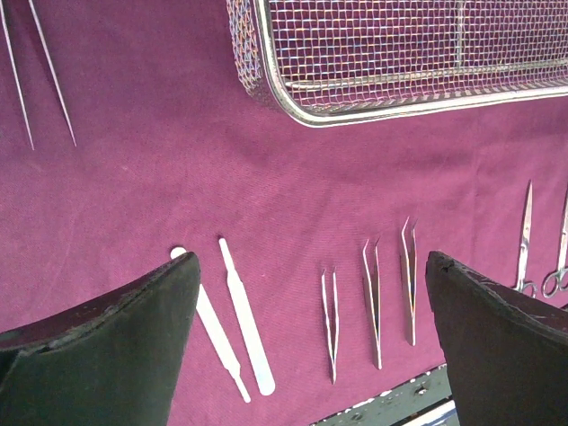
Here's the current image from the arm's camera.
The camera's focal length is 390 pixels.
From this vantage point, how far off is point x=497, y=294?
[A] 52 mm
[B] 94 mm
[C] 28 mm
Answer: B
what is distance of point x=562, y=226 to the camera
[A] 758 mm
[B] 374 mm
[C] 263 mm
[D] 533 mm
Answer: B
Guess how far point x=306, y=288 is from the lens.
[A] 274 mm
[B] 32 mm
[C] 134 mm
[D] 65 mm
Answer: A
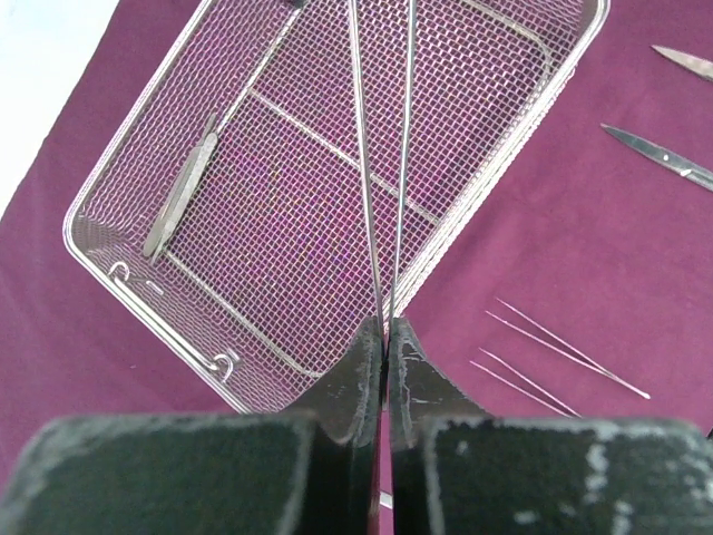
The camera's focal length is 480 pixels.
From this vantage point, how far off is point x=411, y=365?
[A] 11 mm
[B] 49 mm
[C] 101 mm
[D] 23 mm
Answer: C
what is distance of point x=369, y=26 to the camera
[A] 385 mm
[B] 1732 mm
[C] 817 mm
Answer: A
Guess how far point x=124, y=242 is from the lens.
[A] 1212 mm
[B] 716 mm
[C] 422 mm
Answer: C
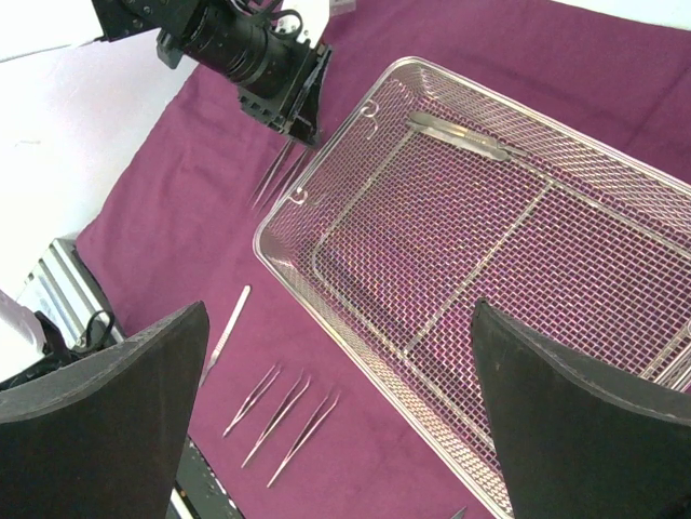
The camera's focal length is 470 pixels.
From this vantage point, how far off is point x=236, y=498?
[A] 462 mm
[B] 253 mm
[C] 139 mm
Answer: A
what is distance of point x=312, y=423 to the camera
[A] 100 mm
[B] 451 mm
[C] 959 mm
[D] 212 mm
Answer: B
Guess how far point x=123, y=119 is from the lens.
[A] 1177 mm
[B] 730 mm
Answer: B
